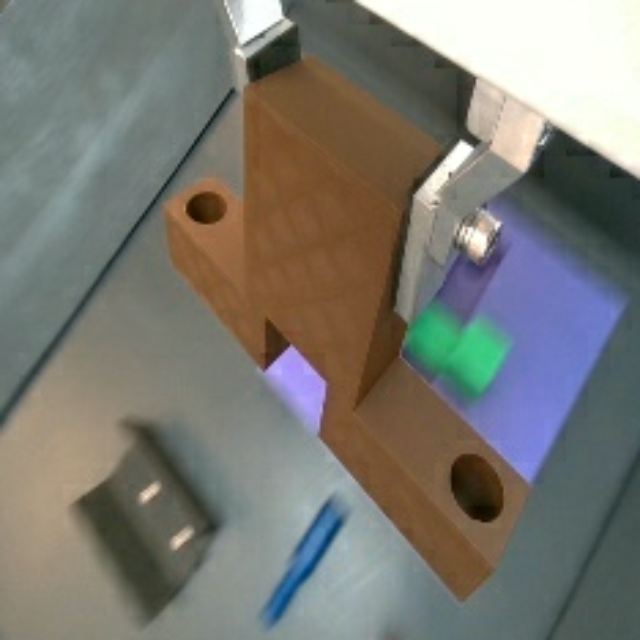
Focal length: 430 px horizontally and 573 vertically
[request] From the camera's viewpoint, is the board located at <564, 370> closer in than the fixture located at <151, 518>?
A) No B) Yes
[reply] B
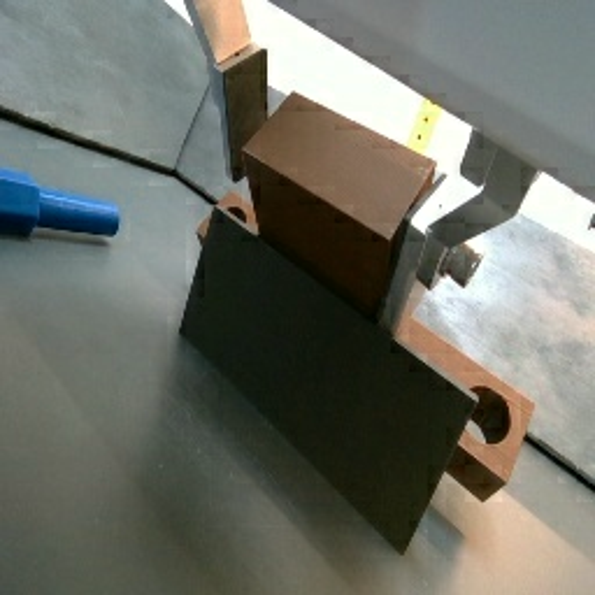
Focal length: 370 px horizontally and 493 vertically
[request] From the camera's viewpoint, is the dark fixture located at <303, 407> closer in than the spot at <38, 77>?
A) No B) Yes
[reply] B
